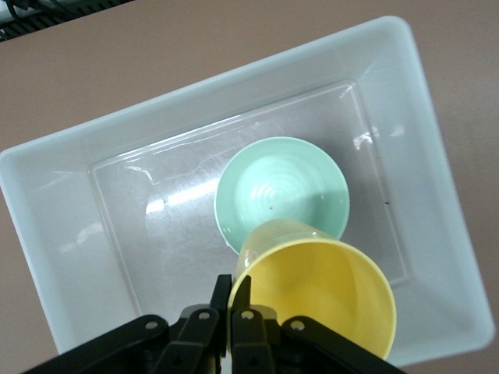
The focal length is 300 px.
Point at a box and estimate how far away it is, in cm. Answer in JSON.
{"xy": [54, 242], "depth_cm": 26.1}
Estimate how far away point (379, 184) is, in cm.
30.8
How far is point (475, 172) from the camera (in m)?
0.300
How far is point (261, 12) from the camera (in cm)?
30.6
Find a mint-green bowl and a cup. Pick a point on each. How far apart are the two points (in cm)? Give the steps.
Mint-green bowl: pixel (277, 189), depth ~ 31.4 cm
Cup: pixel (316, 299), depth ~ 19.8 cm
Difference across the image ~ 7.4 cm
Depth difference = 31.4 - 19.8 = 11.6 cm
Straight-line distance = sqrt(difference across the image**2 + depth difference**2) = sqrt(7.4**2 + 11.6**2) = 13.8 cm
